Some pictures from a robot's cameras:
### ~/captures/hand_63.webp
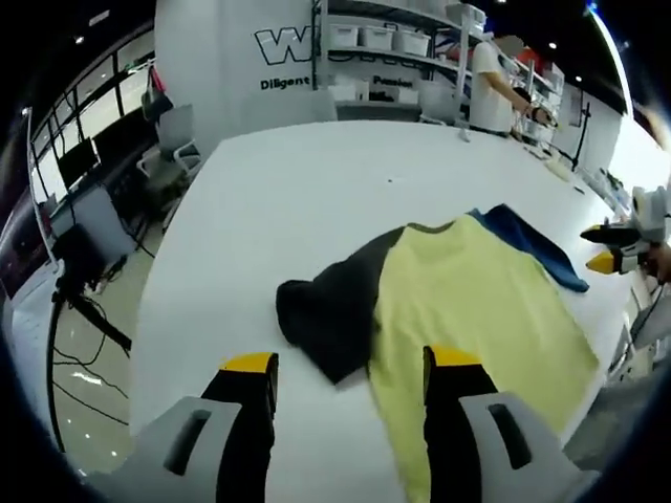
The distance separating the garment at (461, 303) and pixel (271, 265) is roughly 25.2 cm.
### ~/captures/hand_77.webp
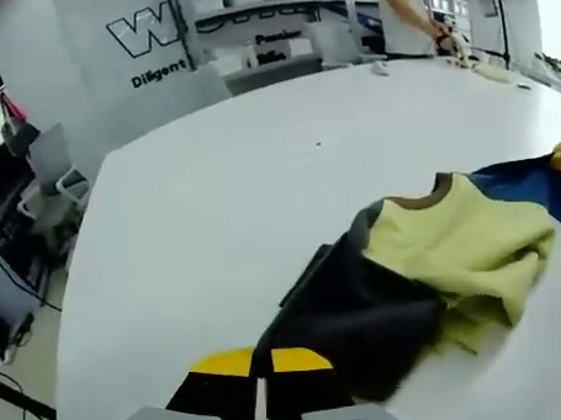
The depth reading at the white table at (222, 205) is 36.4 cm.
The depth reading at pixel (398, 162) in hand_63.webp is 53.4 cm.
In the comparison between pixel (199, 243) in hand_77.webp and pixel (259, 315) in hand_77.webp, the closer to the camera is pixel (259, 315) in hand_77.webp.
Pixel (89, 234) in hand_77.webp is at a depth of 38.7 cm.
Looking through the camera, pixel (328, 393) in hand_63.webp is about 18.0 cm away.
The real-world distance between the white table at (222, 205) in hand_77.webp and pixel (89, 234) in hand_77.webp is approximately 27.4 cm.
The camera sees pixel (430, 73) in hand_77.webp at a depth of 86.2 cm.
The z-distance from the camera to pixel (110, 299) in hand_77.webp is 25.8 cm.
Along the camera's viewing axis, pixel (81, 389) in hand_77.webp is 16.2 cm out.
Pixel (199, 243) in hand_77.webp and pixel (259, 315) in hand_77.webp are 13.5 cm apart.
